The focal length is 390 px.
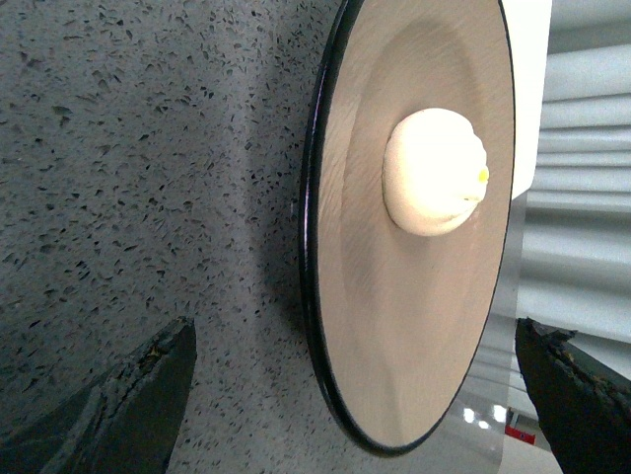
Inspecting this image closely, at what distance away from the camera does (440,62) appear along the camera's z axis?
0.621 feet

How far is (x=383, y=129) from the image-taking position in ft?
0.571

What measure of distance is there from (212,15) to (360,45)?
0.050 m

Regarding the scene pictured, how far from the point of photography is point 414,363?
0.652 feet

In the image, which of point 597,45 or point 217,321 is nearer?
point 217,321

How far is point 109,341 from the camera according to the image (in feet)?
0.362

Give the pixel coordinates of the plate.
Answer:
(340, 248)

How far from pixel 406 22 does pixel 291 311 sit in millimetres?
123

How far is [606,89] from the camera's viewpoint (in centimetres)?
49.6

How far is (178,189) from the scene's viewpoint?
0.122 m

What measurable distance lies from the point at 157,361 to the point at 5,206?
5.1 cm

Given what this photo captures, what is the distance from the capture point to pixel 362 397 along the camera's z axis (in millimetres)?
140

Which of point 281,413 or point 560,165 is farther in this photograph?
point 560,165

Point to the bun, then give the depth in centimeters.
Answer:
(434, 171), 16.0 centimeters

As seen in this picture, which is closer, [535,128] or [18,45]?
[18,45]

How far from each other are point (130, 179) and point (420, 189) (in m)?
0.109

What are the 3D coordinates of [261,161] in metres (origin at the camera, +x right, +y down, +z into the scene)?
(-0.020, -0.030, 0.148)

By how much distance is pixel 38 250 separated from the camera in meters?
0.094

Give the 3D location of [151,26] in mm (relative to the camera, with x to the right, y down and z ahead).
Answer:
(-46, -60, 109)
